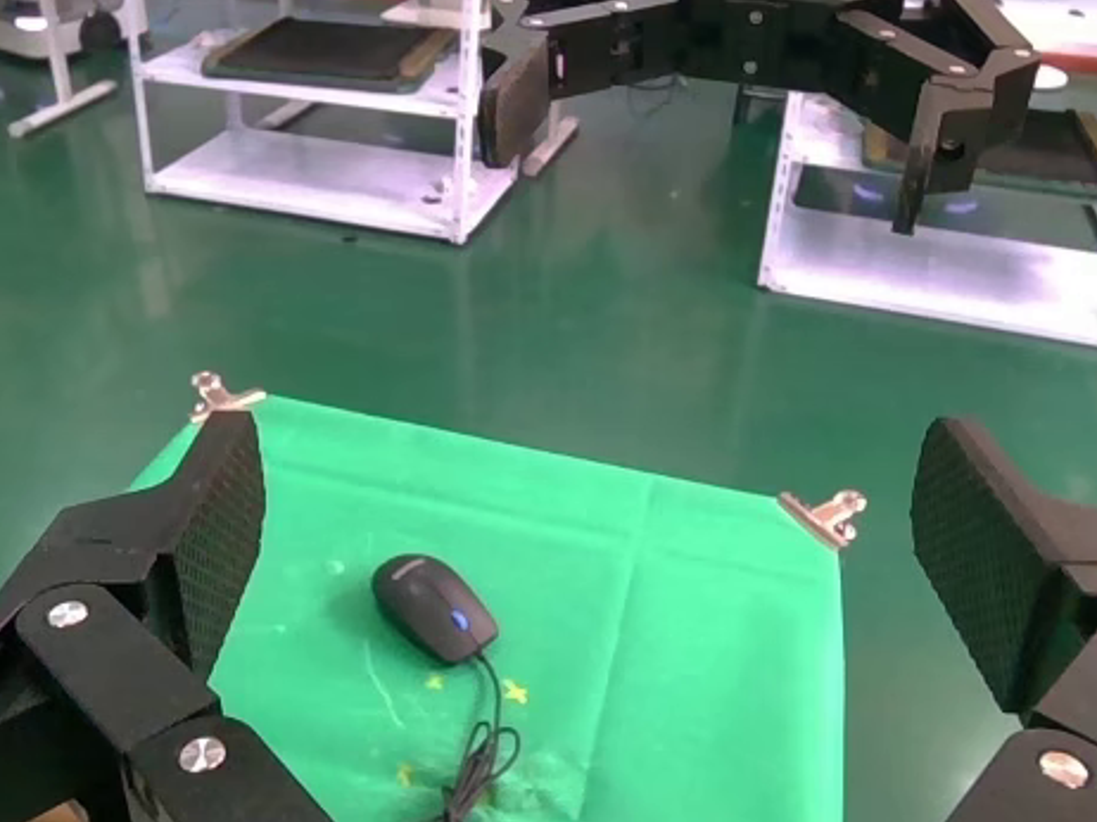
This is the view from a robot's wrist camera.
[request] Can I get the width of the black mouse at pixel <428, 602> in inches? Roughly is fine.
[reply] 2 in
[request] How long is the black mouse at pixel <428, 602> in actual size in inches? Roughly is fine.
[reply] 4 in
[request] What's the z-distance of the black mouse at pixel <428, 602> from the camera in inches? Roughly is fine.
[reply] 29 in
